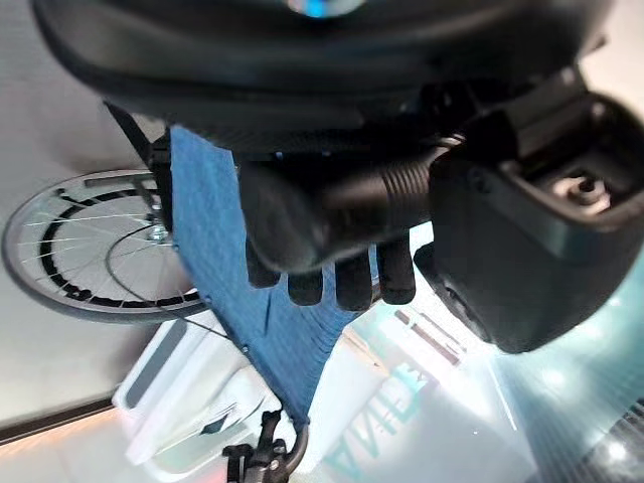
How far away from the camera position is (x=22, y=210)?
513 mm

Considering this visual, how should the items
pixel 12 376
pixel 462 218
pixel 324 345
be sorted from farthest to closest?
pixel 12 376 > pixel 324 345 > pixel 462 218

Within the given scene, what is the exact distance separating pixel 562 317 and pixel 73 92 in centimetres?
75.1

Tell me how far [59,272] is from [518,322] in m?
0.788

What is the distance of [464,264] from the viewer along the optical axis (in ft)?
0.246

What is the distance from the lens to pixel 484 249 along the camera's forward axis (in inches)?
2.69

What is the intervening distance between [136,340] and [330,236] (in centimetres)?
124.1

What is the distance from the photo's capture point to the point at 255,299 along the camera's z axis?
0.899 ft

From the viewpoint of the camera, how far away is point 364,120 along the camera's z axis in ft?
0.203

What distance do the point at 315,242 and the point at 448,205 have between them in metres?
0.033

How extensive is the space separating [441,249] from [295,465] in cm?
41.7

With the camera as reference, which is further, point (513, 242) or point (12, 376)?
point (12, 376)

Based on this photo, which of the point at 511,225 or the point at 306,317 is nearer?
the point at 511,225

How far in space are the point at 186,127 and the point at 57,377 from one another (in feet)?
4.125

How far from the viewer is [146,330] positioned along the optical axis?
1061 mm

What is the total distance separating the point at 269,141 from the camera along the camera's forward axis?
67 millimetres

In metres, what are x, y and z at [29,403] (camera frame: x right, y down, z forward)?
(-0.934, 0.466, 0.901)

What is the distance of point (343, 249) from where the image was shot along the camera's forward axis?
79 mm

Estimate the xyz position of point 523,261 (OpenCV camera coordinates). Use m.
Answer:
(0.038, 0.002, 0.061)

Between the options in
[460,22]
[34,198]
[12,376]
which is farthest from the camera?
[12,376]

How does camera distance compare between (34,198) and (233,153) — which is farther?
(34,198)

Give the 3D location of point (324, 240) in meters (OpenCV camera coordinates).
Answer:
(-0.003, -0.002, 0.075)

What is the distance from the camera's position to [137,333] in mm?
1036
